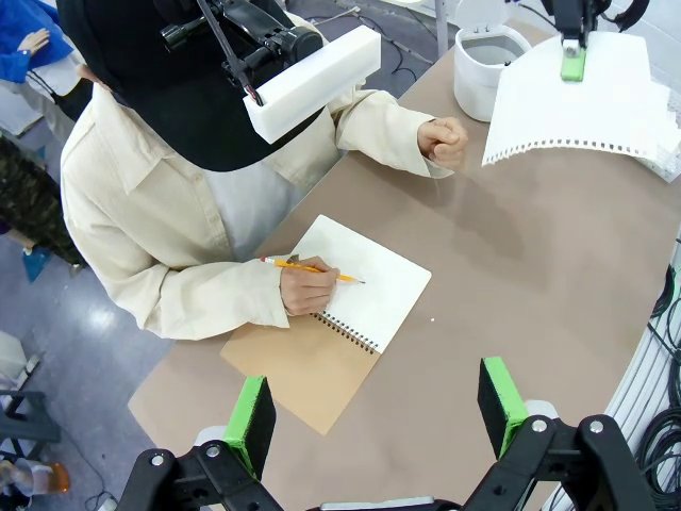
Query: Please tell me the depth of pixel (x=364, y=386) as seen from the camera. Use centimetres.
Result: I'd estimate 51.5 cm.
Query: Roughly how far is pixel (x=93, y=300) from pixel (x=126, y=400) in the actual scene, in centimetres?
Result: Looks like 55.8 cm.
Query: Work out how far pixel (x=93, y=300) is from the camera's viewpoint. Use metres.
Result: Somewhere near 1.656 m.
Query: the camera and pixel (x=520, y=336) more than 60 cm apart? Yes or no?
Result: no
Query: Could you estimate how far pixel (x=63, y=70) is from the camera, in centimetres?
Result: Roughly 113.2 cm from the viewpoint.
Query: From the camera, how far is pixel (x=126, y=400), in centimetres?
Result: 143.5 cm.
